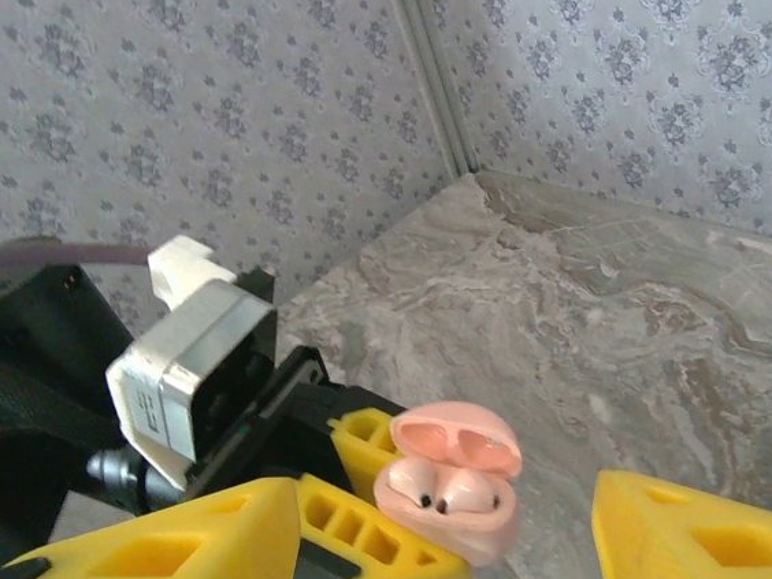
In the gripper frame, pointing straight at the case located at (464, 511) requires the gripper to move down.
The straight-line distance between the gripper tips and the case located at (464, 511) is 78 mm.
